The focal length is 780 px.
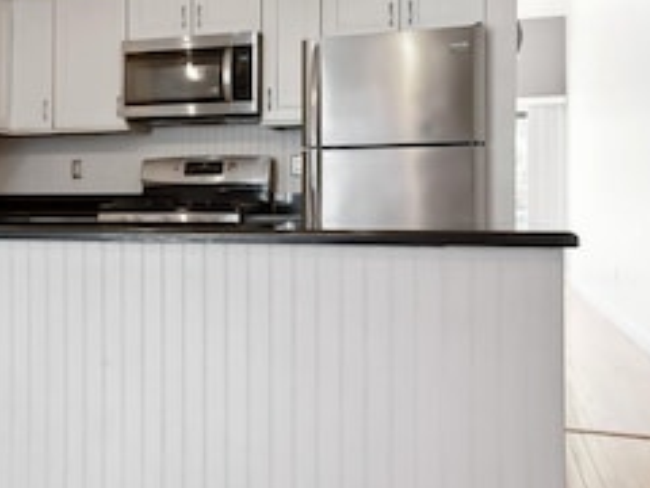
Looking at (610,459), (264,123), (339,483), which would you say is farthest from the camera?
(264,123)

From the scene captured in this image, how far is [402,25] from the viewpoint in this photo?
370 cm

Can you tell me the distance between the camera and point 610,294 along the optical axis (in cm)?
669

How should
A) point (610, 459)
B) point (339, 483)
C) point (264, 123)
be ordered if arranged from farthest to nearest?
point (264, 123) > point (610, 459) > point (339, 483)

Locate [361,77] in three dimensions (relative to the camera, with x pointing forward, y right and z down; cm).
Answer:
(337, 13, -71)

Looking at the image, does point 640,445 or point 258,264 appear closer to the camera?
point 258,264

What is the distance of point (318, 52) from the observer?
11.3 ft

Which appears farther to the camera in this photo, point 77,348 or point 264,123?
point 264,123

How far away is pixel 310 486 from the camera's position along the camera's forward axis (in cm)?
170

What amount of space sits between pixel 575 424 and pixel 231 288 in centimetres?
246

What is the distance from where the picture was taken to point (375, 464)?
168cm

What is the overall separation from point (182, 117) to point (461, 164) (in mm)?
1356

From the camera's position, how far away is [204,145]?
4.20 m

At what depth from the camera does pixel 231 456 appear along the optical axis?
1.73 metres

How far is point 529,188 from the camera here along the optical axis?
352 inches

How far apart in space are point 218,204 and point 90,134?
0.97m

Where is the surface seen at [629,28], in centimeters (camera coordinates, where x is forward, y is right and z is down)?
(550, 191, -142)

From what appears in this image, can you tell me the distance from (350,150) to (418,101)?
1.11 ft

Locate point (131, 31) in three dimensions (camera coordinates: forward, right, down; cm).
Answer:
(394, -103, -112)

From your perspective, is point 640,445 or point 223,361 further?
point 640,445

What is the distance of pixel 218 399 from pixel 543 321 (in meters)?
0.68

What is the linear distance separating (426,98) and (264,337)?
1888mm

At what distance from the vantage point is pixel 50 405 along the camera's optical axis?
71.4 inches
